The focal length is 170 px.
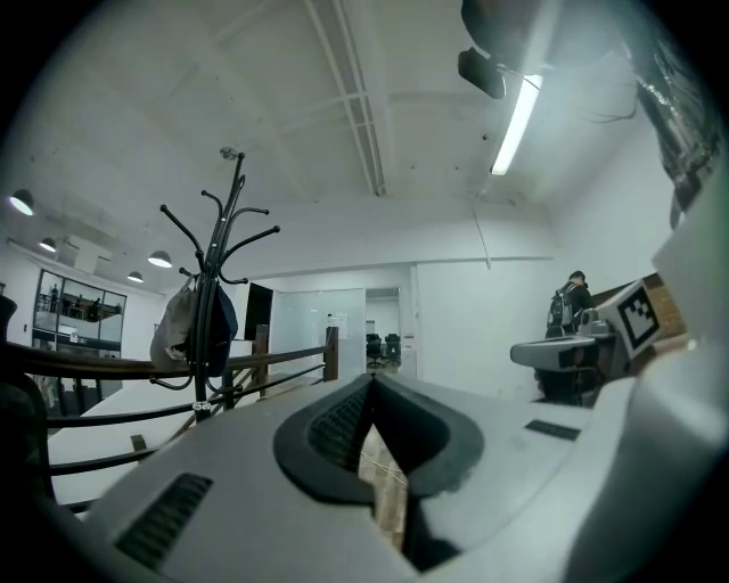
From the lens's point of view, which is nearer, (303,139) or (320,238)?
(303,139)

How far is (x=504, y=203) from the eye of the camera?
220.4cm

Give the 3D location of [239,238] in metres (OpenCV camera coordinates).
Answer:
(-2.698, -1.080, 3.090)

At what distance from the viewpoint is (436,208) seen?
240.8 cm

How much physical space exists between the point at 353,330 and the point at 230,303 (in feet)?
12.538

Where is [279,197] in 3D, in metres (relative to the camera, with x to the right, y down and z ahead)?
(-1.647, -1.737, 2.820)

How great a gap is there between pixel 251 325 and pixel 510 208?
595.7 cm

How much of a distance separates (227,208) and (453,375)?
2.514 meters

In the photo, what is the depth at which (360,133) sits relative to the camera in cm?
163.7

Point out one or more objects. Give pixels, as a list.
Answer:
- wooden railing (278,362)
- black coat stand (203,317)
- long ceiling light (515,123)

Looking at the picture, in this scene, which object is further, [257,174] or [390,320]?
[390,320]

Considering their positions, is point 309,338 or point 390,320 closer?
point 309,338

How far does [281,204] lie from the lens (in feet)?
9.931

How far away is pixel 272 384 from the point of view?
1.128 metres

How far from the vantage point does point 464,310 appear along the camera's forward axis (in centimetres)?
206.5

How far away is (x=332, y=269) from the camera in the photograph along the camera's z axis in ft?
8.436

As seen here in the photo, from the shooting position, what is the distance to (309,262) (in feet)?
8.597

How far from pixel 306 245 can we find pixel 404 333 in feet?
9.164
